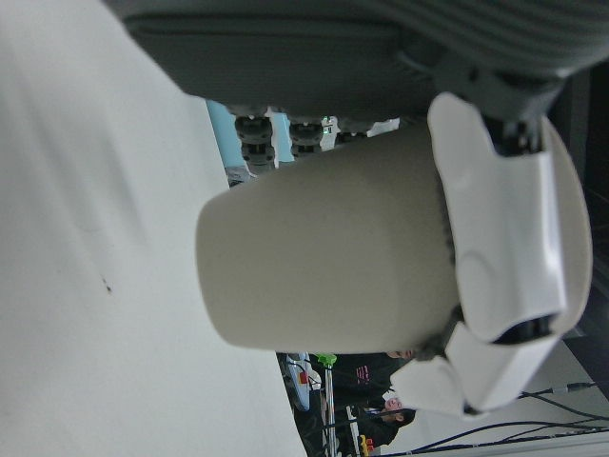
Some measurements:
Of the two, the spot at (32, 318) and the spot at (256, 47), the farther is the spot at (32, 318).
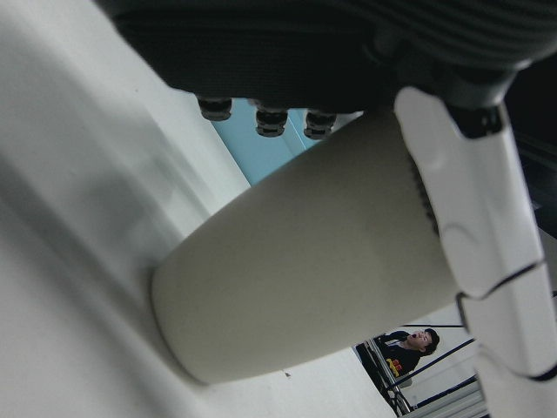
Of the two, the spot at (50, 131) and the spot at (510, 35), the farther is the spot at (50, 131).
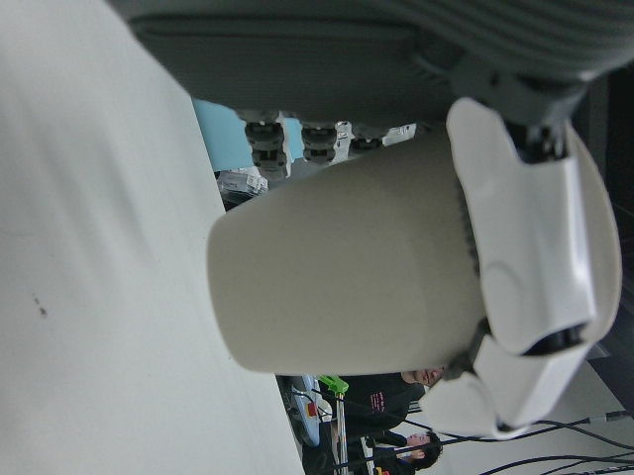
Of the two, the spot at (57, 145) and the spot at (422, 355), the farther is the spot at (57, 145).
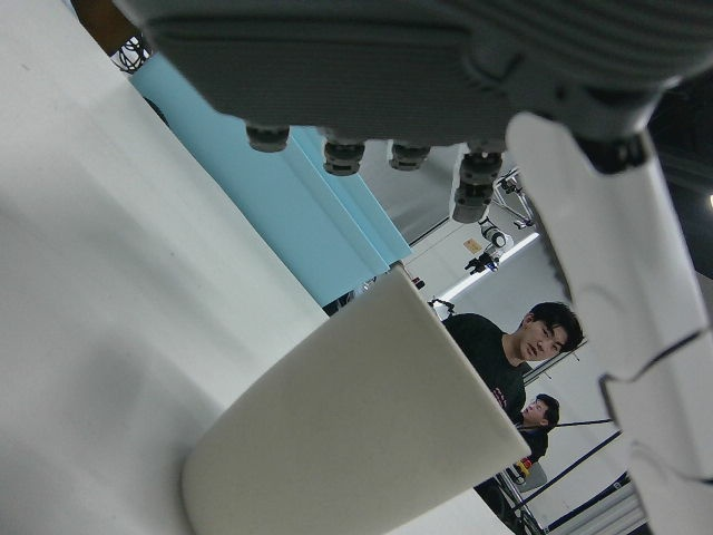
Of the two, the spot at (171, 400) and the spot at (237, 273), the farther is the spot at (237, 273).
